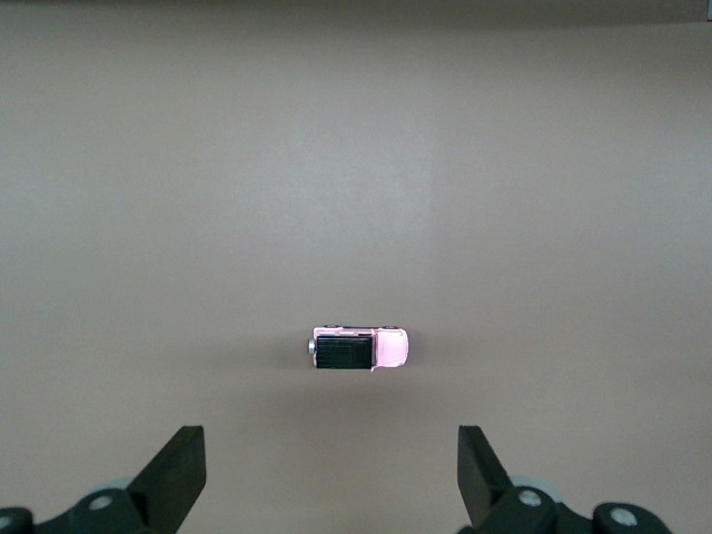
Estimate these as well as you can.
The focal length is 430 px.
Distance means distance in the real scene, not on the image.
How far is it from point 644,487 over to point 524,127? -> 54.2 centimetres
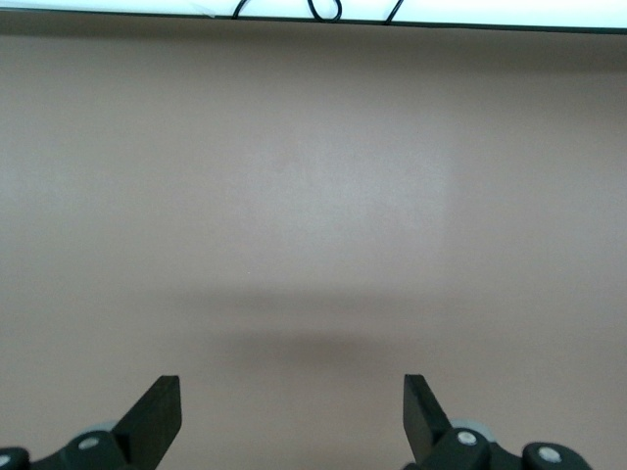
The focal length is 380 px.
How far is it from point 14,219 over to point 117,271? -> 16.8 centimetres
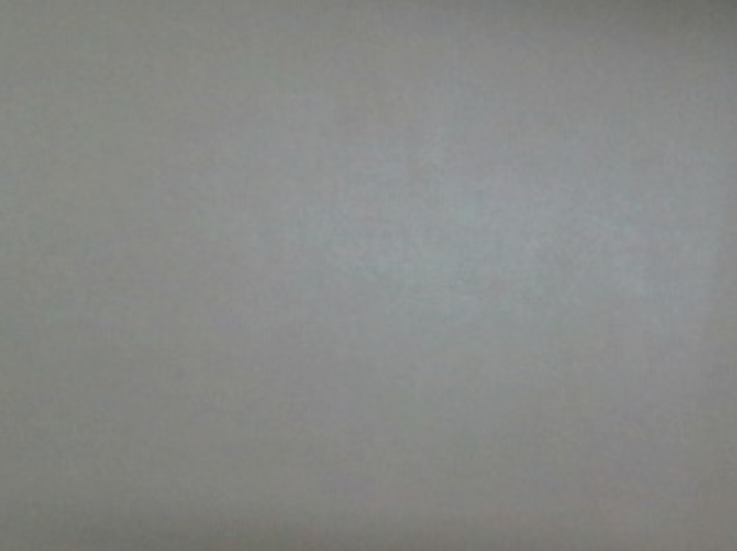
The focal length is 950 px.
How far is it from point 369,245 over to point 574,474? -> 18.8 centimetres
